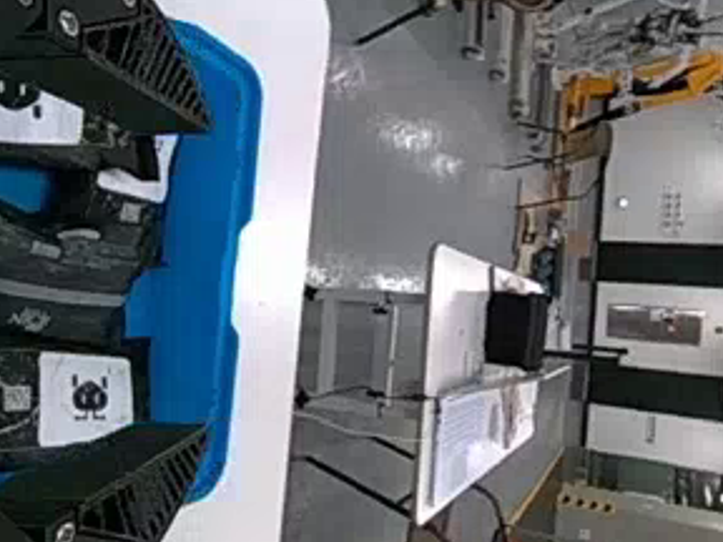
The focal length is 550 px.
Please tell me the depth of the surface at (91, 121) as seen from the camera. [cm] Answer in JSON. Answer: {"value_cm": 33}
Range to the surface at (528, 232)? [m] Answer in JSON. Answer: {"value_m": 4.85}
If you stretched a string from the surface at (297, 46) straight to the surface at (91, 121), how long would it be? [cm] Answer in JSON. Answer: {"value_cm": 31}
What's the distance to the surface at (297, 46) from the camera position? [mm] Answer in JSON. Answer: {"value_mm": 588}
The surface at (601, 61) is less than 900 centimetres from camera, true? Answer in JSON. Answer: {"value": true}
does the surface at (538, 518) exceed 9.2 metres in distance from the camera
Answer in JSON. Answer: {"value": false}
